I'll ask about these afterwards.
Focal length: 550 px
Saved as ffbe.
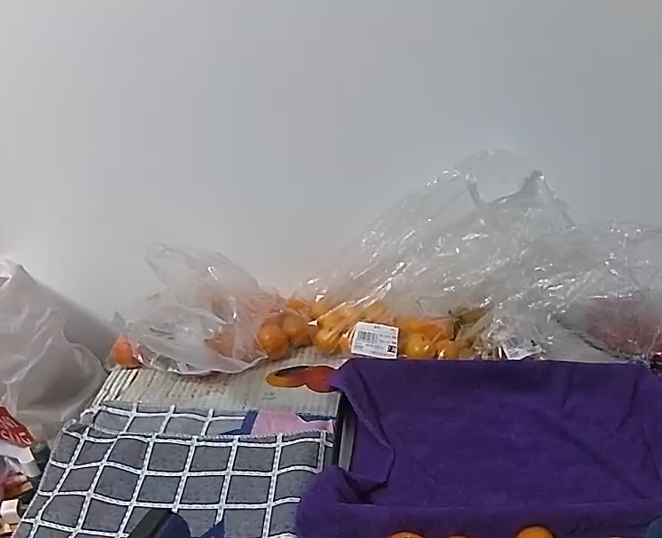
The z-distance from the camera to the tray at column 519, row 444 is 45.8 centimeters.
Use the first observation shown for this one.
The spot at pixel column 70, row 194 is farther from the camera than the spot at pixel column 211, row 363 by 11.1 centimeters.
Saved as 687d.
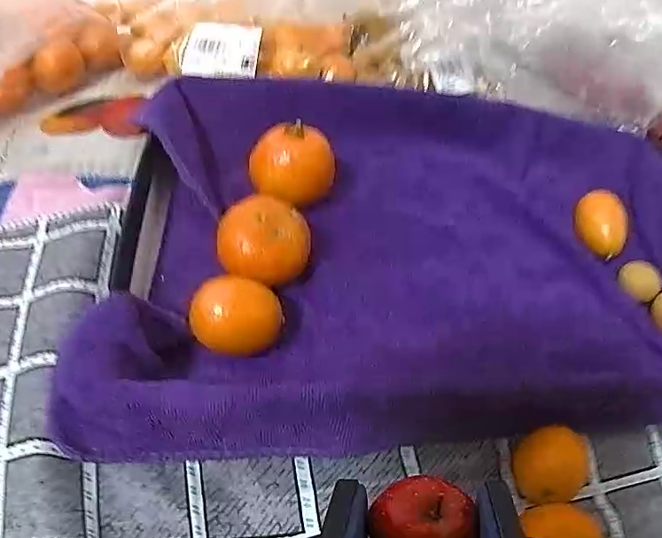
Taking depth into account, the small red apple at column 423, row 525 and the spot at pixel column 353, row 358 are 12.7 centimeters apart.
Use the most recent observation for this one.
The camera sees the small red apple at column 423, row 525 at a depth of 9.9 centimeters.
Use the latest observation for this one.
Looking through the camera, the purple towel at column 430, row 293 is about 25.5 centimeters away.
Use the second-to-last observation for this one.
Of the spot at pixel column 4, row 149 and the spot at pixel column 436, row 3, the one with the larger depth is the spot at pixel column 4, row 149.
